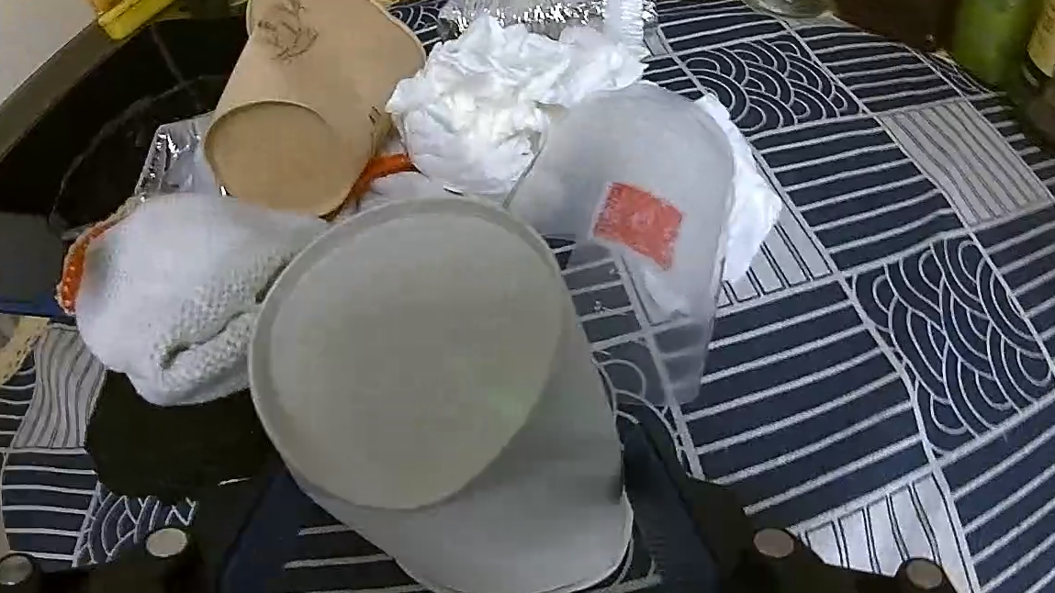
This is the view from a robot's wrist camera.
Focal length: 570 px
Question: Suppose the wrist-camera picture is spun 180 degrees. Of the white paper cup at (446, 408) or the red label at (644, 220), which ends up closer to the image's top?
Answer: the white paper cup

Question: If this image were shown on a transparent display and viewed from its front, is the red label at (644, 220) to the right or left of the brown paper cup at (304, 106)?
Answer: right

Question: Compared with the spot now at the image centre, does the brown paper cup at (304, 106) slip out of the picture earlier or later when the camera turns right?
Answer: earlier

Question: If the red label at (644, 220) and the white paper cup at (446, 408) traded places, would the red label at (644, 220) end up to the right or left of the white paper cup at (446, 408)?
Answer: left

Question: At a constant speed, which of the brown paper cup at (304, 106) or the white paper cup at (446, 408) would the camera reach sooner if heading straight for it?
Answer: the white paper cup

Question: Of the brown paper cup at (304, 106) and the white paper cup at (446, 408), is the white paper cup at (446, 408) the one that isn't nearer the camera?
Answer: no

